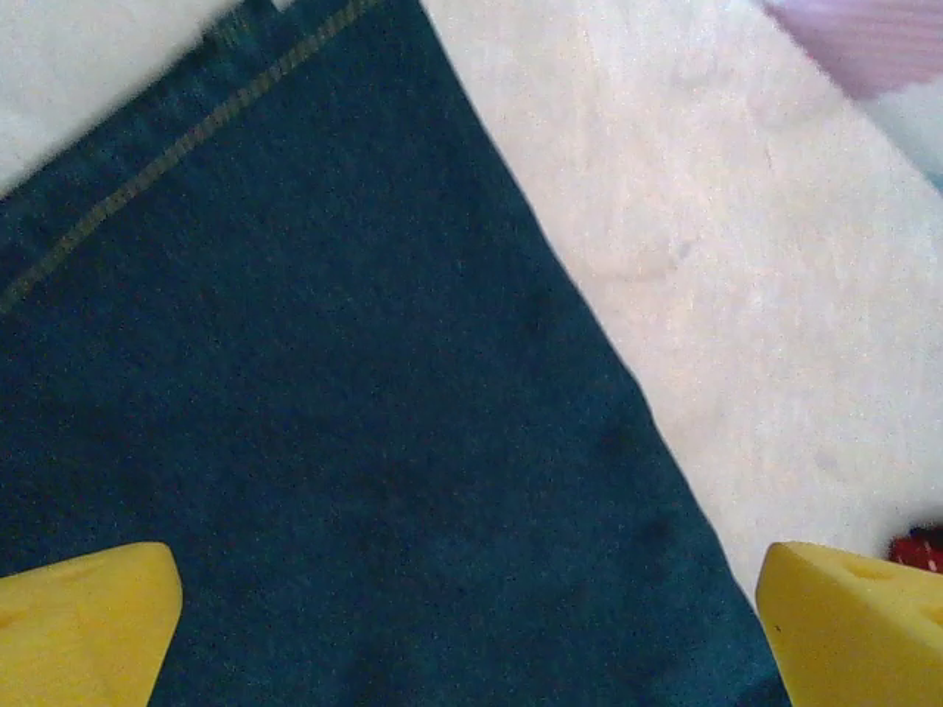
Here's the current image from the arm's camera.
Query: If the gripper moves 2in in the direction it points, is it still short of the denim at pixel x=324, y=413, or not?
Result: Yes.
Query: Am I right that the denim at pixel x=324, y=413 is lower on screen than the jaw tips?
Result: No.
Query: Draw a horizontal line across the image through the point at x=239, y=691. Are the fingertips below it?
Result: No.
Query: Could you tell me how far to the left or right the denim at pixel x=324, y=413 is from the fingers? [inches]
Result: left: 1.8
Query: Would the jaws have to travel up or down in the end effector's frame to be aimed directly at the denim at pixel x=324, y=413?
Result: down
